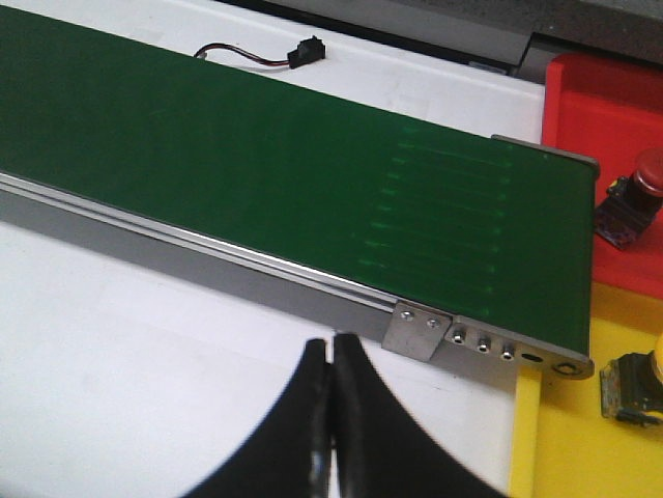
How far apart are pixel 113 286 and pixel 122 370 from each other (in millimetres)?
65

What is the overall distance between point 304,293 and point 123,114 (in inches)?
7.11

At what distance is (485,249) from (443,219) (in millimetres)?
32

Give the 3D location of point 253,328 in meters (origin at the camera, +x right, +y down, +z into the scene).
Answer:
(-0.052, 0.064, 0.357)

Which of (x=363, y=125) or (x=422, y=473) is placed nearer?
(x=422, y=473)

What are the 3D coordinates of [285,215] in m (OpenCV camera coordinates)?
(-0.027, -0.014, 0.325)

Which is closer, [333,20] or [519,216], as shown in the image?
[519,216]

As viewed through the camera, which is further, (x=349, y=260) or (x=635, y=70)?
(x=635, y=70)

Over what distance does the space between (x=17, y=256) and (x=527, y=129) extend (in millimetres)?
443

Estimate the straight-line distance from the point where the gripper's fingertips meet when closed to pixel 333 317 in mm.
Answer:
250

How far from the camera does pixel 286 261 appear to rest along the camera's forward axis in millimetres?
307

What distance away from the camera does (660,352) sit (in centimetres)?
28.2

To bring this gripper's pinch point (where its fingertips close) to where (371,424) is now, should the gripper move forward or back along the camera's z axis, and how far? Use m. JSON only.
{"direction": "back", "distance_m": 0.039}

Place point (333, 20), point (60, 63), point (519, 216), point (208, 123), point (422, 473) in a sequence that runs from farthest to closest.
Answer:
point (333, 20), point (60, 63), point (208, 123), point (519, 216), point (422, 473)

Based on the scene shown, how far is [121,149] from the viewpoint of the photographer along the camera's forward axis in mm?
347

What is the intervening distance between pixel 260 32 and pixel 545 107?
0.960 feet

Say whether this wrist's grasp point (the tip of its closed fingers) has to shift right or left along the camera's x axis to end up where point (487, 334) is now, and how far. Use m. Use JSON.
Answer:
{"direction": "right", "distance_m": 0.087}

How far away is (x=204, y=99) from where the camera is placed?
377mm

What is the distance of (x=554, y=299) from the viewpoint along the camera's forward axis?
0.30m

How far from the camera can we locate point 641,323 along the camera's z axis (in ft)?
1.20

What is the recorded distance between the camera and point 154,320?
356mm

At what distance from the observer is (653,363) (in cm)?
28.8

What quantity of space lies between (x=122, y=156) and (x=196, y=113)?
0.06 meters

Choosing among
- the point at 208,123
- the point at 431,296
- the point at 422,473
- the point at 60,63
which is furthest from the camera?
the point at 60,63

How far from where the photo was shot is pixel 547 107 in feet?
1.48

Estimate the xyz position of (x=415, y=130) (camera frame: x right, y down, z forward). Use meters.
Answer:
(0.064, -0.078, 0.372)

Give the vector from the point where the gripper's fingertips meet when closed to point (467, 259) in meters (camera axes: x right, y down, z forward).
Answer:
(0.083, -0.018, 0.198)
